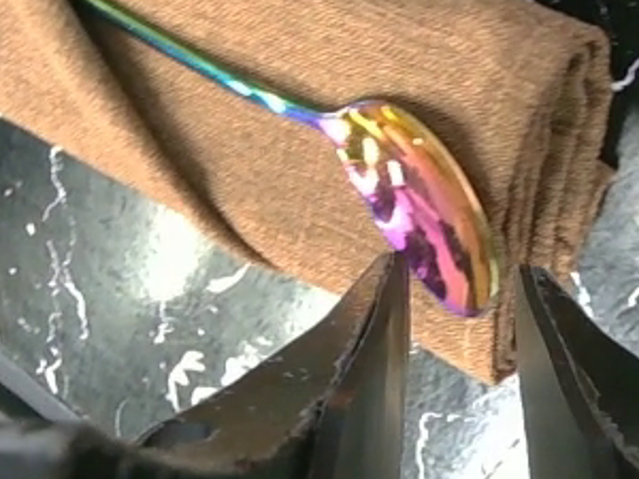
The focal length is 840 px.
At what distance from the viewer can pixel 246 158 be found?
0.21 metres

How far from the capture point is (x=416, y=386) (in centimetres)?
24.4

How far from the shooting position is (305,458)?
72 mm

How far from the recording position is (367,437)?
4.16 inches

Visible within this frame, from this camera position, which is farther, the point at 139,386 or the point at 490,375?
the point at 139,386

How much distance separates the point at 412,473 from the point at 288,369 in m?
0.18

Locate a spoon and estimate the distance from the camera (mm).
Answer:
(410, 203), 169 mm

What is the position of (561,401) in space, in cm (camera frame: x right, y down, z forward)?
(2.5, 1.7, 8.6)

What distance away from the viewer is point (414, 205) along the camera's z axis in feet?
0.55

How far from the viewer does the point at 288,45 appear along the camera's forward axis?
0.584 ft

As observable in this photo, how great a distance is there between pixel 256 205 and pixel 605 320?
0.09 meters

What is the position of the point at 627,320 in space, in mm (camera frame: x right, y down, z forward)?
(72, 19, 190)

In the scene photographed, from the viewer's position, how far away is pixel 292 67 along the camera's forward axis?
7.14 inches

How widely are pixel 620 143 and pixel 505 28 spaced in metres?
0.04

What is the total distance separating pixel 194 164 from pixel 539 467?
0.13m

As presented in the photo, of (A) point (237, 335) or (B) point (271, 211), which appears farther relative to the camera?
(A) point (237, 335)

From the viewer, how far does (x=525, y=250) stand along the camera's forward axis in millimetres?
168

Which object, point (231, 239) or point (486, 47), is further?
point (231, 239)
